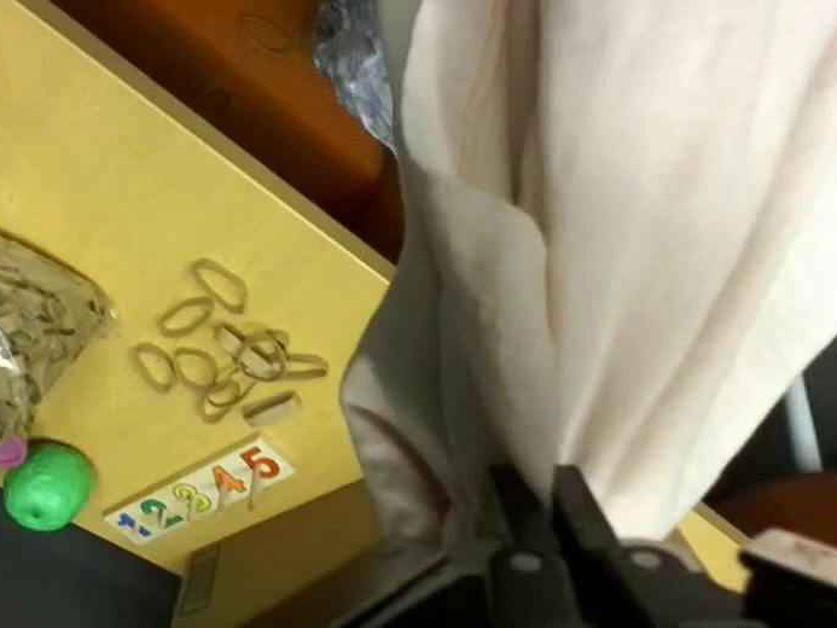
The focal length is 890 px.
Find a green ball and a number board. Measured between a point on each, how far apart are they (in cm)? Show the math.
Green ball: pixel (48, 486), depth ≈ 80.7 cm
Number board: pixel (201, 489), depth ≈ 88.3 cm
Gap across the image ≈ 12.3 cm
Depth gap = 88.3 − 80.7 = 7.6 cm
Straight-line distance = √(gap across the image² + depth gap²) = √(12.3² + 7.6²) = 14.5 cm
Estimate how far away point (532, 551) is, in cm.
12.7
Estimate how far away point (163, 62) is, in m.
0.898
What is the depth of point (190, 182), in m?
0.655
